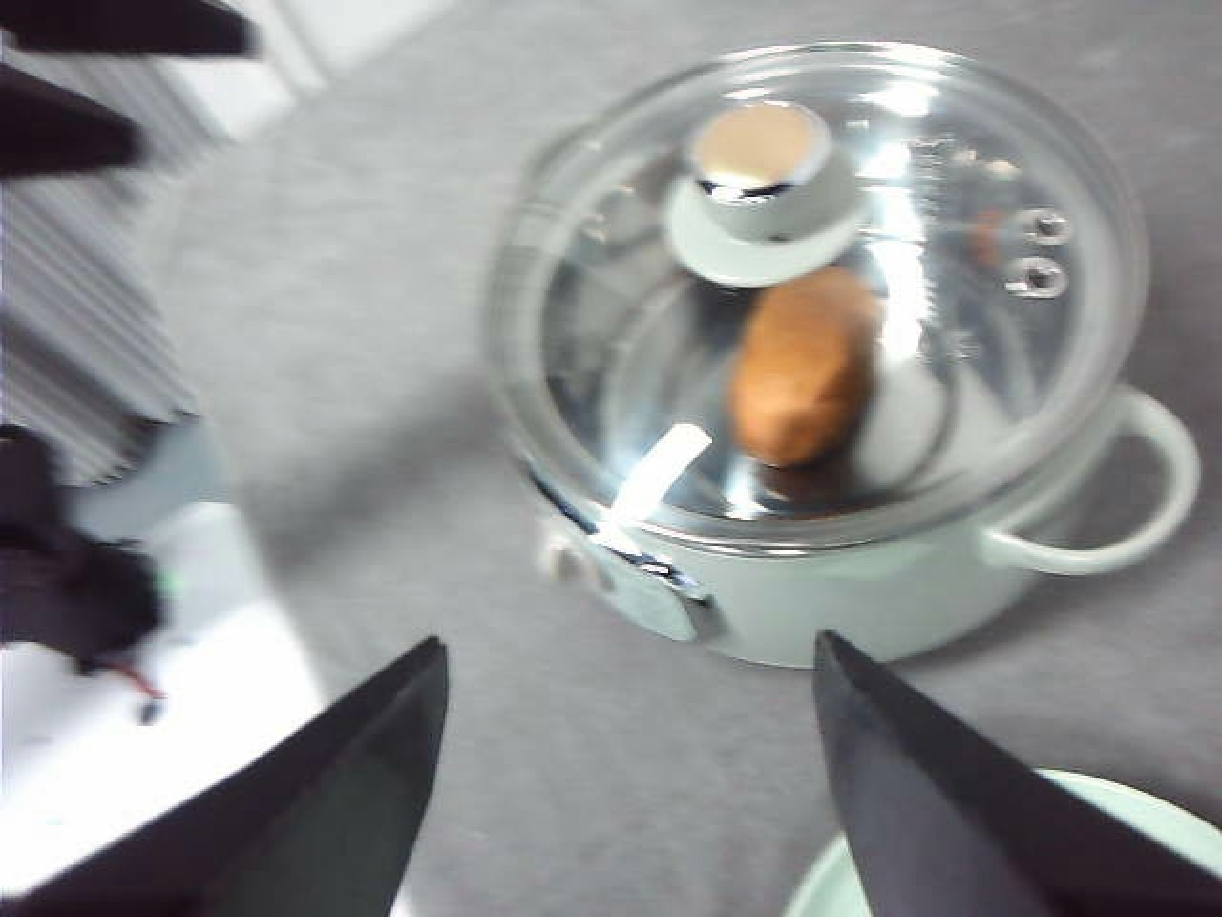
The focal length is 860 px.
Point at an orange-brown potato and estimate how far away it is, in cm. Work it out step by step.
Position in the image: (804, 373)
Edge pixels: (742, 350), (871, 384)
Size in the image = √((871 − 742)² + (384 − 350)²) = 133 px
Real size ≈ 5.6 cm
Distance = focal length × real size ÷ size in the image = 860 × 5.6 ÷ 133 = 36.2 cm
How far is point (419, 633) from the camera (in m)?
0.445
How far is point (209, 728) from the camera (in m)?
0.448
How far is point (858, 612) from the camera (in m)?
0.305
